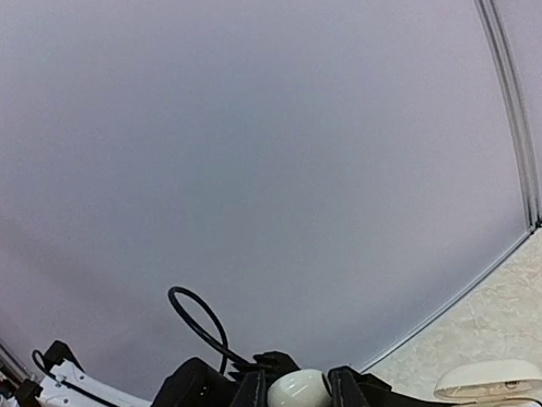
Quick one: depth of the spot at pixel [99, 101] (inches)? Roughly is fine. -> 17
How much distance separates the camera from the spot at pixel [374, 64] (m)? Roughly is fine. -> 0.52
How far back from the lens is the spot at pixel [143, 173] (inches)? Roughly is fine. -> 18
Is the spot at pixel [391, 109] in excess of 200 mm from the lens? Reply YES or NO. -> YES.
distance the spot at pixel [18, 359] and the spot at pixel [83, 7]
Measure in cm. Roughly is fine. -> 53
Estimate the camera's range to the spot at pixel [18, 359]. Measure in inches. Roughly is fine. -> 19
